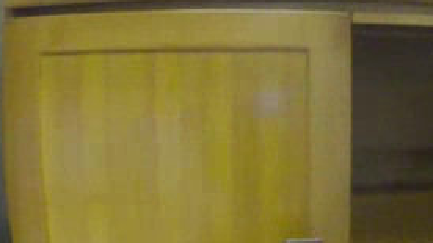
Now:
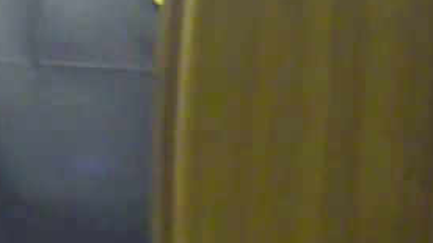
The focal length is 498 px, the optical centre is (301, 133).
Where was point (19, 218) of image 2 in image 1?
out of view
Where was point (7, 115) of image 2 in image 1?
out of view
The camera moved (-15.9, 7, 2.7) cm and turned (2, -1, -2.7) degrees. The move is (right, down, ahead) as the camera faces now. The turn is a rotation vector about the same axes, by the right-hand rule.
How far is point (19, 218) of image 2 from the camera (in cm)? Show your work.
Match in image 1: out of view, so can't triangulate
Estimated depth ≈ 86.1 cm
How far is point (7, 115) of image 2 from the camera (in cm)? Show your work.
Match in image 1: out of view, so can't triangulate
Estimated depth ≈ 86.1 cm
